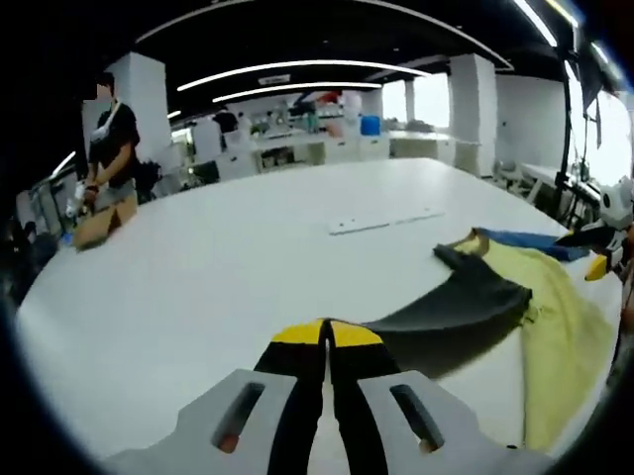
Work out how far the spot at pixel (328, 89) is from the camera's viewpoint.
Looks like 17.2 feet.

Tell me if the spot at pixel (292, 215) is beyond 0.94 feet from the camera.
yes

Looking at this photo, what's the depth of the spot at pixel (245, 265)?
Somewhere near 1.2 feet.

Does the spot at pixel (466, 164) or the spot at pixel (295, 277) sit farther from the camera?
The farther one is the spot at pixel (466, 164).

